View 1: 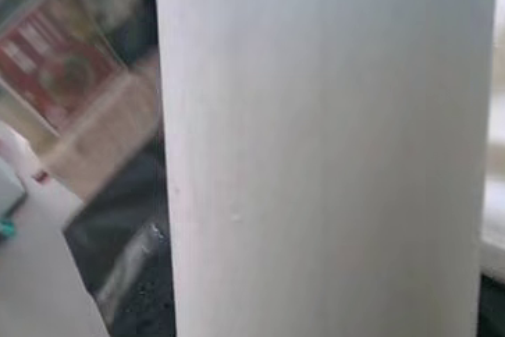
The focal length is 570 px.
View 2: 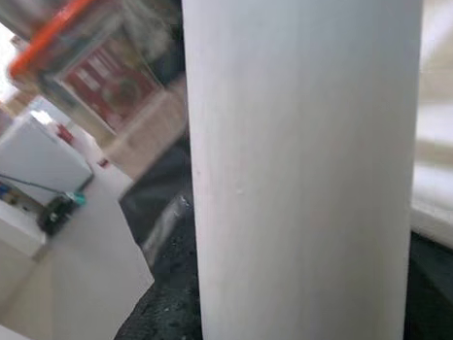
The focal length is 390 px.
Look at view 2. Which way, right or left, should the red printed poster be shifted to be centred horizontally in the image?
right
